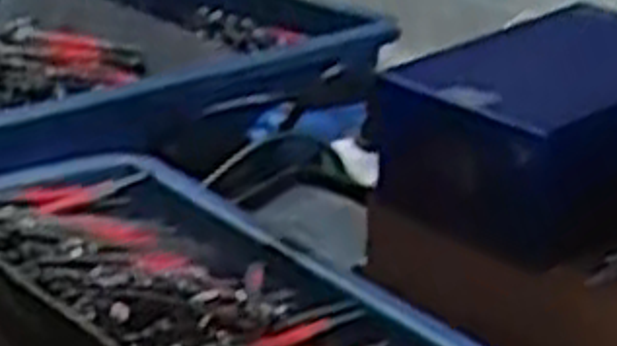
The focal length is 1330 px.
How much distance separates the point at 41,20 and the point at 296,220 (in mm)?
273

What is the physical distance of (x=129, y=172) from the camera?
0.651 m

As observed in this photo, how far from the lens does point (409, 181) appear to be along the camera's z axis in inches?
22.72

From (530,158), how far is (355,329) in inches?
4.20

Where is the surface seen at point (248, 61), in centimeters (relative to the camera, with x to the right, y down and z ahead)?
(-3.7, -7.0, 83.6)

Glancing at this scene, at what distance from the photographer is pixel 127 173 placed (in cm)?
65.8

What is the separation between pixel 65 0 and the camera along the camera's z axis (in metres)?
0.953

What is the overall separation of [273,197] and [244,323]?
0.295 metres

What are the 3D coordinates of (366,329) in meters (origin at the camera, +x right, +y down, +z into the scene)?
(0.023, 0.060, 0.509)

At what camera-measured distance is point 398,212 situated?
588 mm

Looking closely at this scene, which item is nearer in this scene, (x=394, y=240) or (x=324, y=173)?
(x=394, y=240)

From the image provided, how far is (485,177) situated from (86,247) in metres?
0.169

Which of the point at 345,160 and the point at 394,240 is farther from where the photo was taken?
the point at 345,160

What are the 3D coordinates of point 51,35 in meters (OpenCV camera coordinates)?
(-0.168, -0.090, 0.886)

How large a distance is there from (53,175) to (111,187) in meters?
0.039

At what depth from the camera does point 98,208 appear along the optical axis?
2.078ft

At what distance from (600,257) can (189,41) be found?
0.463 m

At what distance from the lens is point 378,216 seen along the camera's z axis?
1.942ft

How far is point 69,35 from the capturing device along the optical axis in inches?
35.21

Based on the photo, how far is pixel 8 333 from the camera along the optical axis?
1.686 feet
